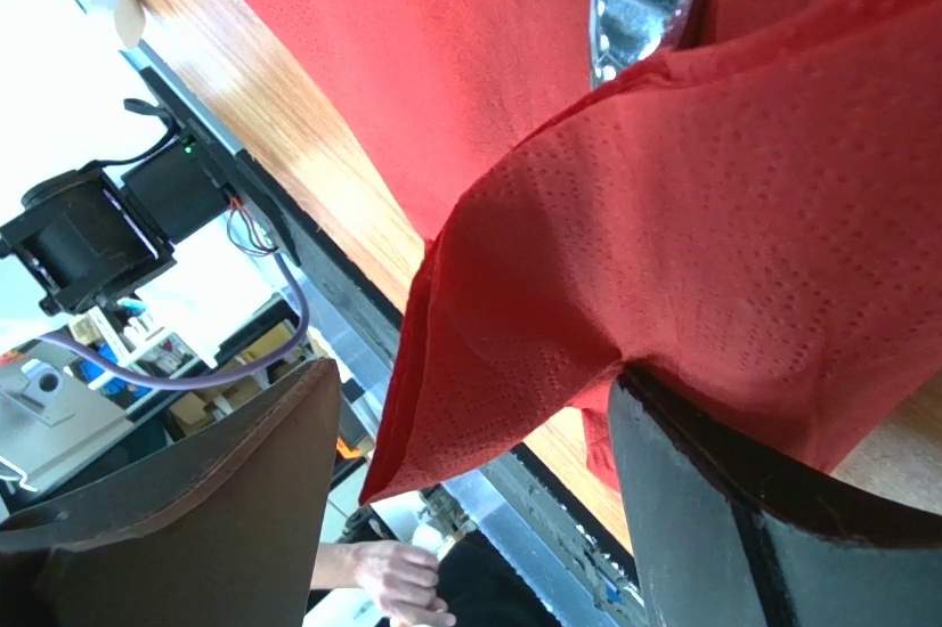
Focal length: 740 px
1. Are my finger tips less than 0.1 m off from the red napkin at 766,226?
Yes
